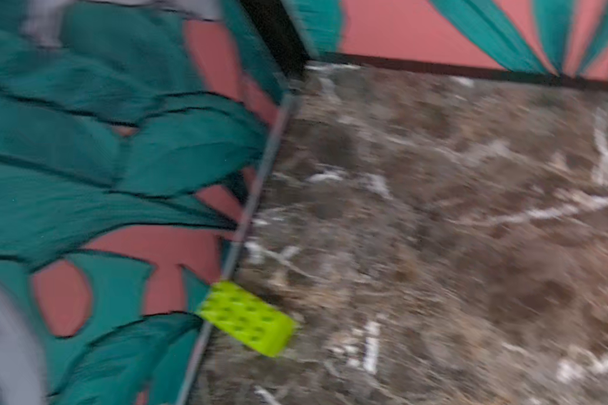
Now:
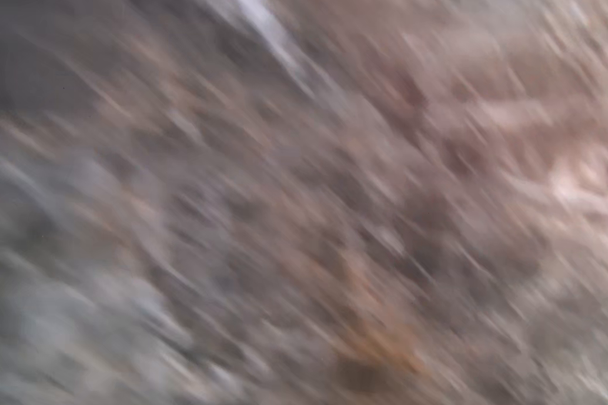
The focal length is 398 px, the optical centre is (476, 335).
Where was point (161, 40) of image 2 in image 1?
[360, 199]
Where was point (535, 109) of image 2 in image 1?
[457, 200]
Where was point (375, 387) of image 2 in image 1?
[405, 280]
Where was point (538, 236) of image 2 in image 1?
[458, 235]
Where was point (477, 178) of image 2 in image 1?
[439, 221]
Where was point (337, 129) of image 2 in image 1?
[400, 213]
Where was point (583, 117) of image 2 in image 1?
[473, 200]
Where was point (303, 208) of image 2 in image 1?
[390, 233]
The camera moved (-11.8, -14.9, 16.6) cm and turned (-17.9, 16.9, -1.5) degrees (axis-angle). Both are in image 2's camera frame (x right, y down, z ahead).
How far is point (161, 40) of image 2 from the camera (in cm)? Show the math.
Same point in image 1: (360, 199)
Lens distortion: small, but non-square pixels can throw off triangulation
Depth by eye ≈ 8.5 cm
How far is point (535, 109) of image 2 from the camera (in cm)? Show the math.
Same point in image 1: (457, 200)
Lens distortion: small, but non-square pixels can throw off triangulation
Depth by eye ≈ 10.3 cm
